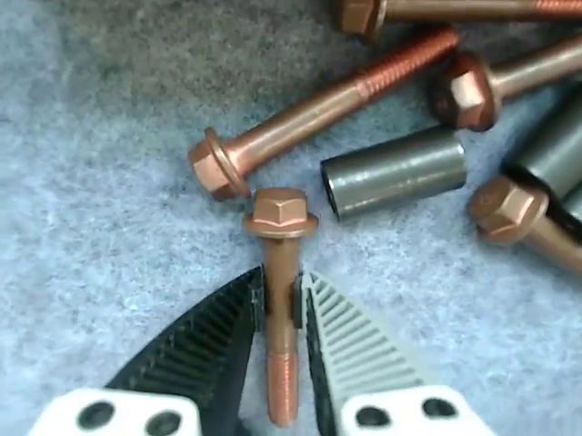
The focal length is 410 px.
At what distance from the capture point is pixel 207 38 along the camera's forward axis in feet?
0.341

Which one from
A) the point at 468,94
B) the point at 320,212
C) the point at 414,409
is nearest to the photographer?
the point at 414,409

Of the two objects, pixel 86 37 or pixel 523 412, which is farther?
pixel 523 412

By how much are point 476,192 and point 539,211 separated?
17 mm

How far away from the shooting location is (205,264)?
118 millimetres

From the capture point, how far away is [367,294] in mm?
122

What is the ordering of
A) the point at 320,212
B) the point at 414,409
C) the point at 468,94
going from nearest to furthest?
1. the point at 414,409
2. the point at 468,94
3. the point at 320,212

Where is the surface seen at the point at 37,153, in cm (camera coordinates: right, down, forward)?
(-6.7, -1.7, 10.9)

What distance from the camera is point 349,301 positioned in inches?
4.12

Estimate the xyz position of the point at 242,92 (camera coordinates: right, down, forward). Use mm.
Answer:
(-13, -33, 107)

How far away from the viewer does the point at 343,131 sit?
0.363 feet

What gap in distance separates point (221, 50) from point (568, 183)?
0.304ft

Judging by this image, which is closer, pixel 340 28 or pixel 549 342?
pixel 340 28

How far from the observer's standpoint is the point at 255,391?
0.423 ft

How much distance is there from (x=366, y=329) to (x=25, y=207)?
0.096 meters

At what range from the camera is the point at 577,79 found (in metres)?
0.109

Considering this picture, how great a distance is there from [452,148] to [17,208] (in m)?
0.115

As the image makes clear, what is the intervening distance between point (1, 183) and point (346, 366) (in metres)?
0.101

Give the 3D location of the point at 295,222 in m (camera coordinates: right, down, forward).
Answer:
(0.001, 0.001, 0.100)

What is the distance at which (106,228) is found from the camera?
11.5 cm

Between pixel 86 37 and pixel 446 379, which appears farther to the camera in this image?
pixel 446 379

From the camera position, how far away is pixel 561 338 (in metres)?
0.127
